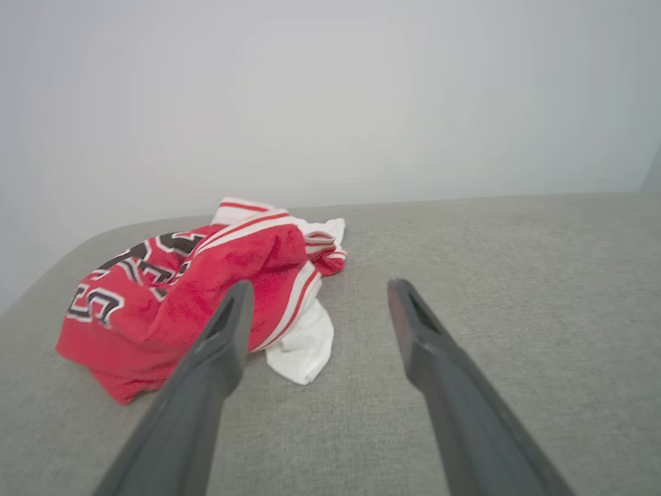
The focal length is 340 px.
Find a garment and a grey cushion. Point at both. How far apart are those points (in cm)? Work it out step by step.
Garment: pixel (148, 298), depth ~ 20.7 cm
Grey cushion: pixel (591, 290), depth ~ 27.9 cm
Offset across the image ~ 33.5 cm
Depth offset = 27.9 - 20.7 = 7.2 cm
Straight-line distance = sqrt(offset across the image**2 + depth offset**2) = sqrt(33.5**2 + 7.2**2) = 34.3 cm
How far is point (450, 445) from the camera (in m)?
0.064
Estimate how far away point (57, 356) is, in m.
0.279
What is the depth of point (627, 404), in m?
0.199
